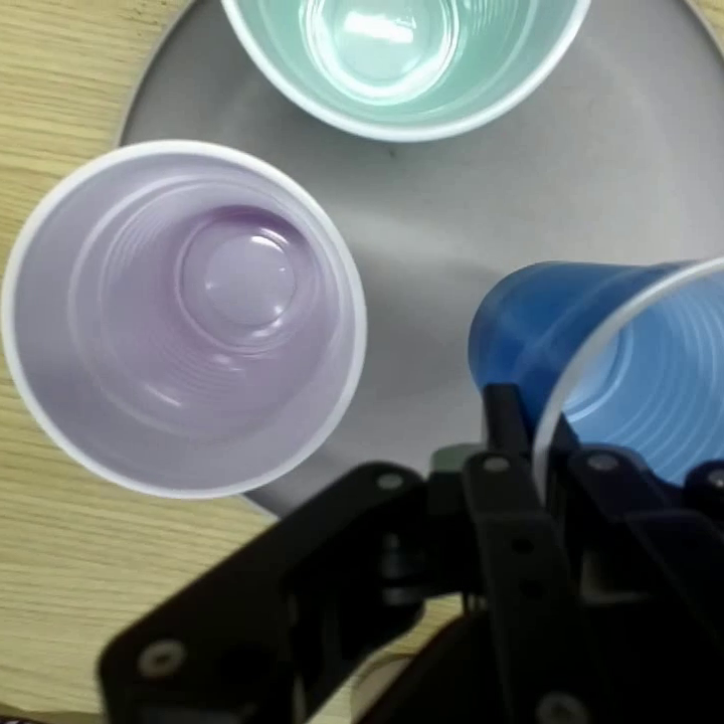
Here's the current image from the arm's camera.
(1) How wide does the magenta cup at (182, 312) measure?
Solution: 9.3 cm
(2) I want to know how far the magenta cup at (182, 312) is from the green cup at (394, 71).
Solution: 12.8 cm
